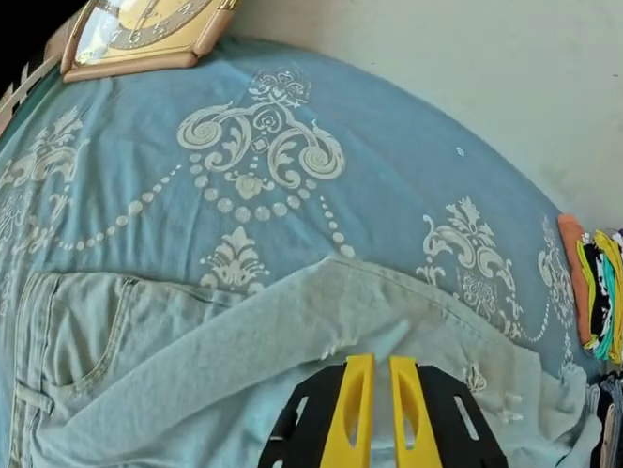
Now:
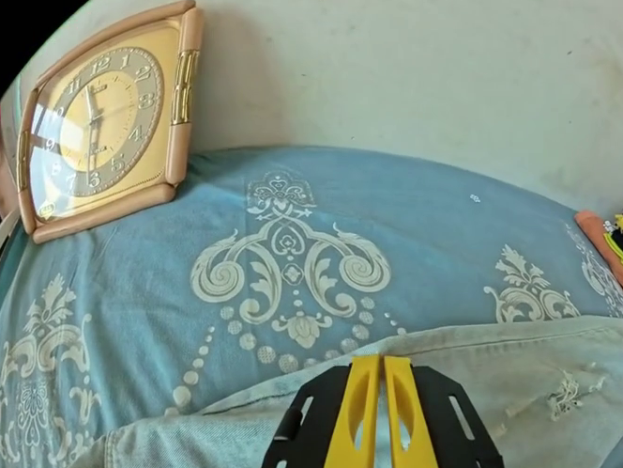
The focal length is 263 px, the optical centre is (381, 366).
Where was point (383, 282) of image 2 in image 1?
[332, 174]
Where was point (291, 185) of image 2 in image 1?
[295, 81]
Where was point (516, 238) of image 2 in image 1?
[482, 198]
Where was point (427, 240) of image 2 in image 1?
[391, 160]
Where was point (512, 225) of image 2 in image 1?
[485, 187]
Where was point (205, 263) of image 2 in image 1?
[195, 119]
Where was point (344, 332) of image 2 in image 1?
[280, 197]
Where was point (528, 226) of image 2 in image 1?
[501, 196]
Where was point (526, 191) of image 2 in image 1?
[520, 173]
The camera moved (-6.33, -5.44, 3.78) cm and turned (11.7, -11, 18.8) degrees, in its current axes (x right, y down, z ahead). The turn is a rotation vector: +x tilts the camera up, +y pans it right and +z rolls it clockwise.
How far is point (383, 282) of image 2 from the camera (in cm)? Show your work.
Same point in image 1: (332, 174)
Lens distortion: too large to triangulate
Depth: about 25.8 cm
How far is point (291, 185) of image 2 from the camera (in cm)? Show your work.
Same point in image 1: (295, 81)
Lens distortion: too large to triangulate
Depth: about 28.1 cm
